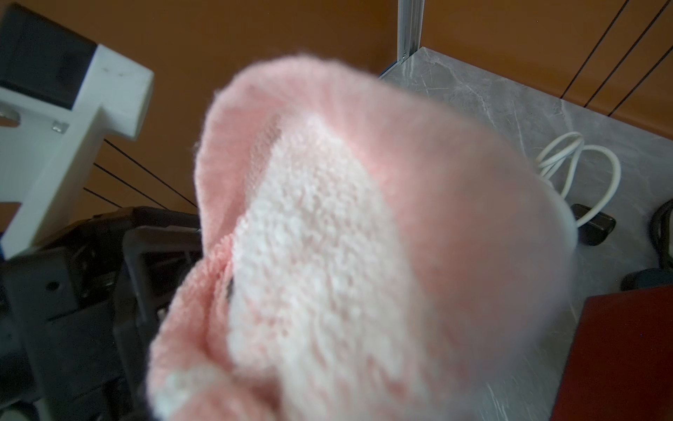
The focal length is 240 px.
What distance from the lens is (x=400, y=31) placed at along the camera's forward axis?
22.64 inches

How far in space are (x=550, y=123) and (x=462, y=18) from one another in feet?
0.882

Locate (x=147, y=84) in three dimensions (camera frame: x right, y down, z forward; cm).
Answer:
(-8.2, -5.1, 10.6)

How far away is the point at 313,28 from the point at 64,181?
464 millimetres

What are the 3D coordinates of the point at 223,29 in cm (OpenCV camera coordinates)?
(-15.7, -24.5, 35.3)

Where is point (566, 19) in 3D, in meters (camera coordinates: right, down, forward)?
(0.384, -0.278, 0.379)

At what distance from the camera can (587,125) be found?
0.389 meters

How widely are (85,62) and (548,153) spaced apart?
1.765 feet

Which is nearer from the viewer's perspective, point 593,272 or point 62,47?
point 62,47

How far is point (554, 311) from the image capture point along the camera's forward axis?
287 mm

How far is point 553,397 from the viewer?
25.3cm

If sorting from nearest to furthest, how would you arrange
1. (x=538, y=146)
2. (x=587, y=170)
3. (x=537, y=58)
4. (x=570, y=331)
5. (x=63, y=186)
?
1. (x=63, y=186)
2. (x=570, y=331)
3. (x=587, y=170)
4. (x=538, y=146)
5. (x=537, y=58)

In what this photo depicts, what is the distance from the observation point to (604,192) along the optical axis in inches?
13.18

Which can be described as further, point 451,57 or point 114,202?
point 451,57

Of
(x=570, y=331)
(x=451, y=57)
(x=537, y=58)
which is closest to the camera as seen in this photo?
(x=570, y=331)

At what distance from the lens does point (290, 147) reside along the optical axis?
0.190 feet

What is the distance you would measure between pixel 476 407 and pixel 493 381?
33 millimetres

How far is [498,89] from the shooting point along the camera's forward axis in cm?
46.8

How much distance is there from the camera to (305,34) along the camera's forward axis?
433 millimetres

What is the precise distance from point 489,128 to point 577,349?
325mm

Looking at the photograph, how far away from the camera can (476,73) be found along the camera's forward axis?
19.73 inches

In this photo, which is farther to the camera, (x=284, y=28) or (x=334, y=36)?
(x=334, y=36)

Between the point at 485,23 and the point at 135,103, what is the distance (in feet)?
2.014
